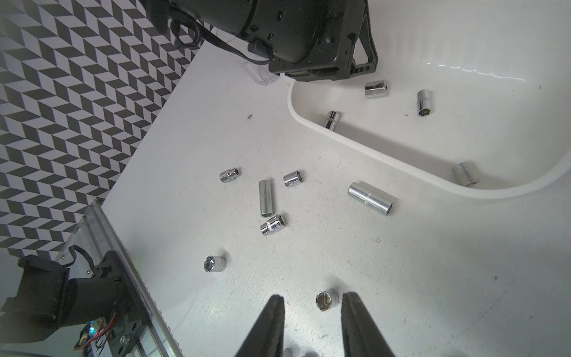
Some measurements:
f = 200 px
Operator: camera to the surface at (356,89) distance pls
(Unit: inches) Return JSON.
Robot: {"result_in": 10.6}
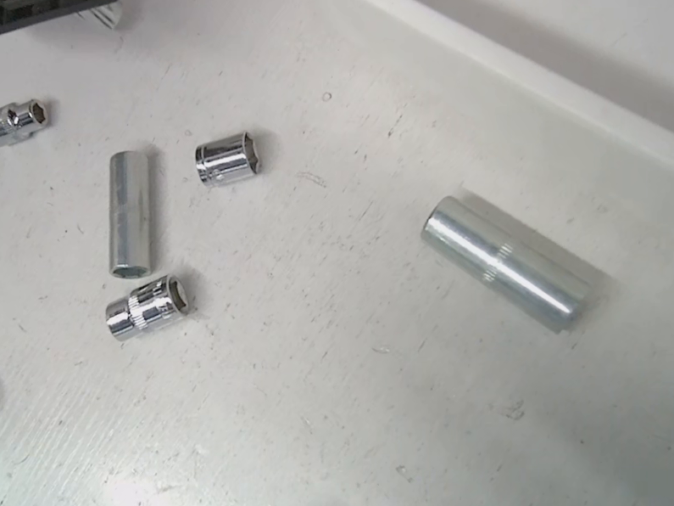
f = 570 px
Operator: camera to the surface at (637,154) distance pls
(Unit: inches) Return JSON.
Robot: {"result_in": 5.4}
